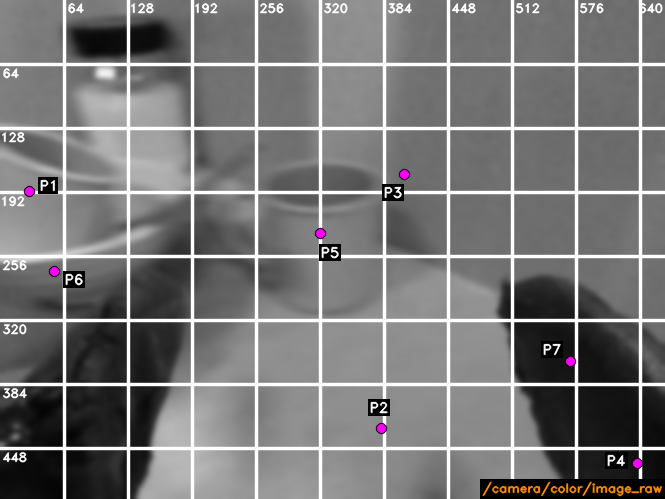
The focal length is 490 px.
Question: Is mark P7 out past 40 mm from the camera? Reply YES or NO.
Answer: YES

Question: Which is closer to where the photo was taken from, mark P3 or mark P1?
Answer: mark P1

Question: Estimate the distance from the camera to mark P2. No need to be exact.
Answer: 237 mm

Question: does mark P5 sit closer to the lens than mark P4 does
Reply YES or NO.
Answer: NO

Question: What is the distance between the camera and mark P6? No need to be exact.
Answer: 246 mm

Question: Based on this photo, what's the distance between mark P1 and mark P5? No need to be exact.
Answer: 164 mm

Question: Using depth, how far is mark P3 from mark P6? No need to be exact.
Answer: 227 mm

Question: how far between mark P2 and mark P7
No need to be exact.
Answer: 175 mm

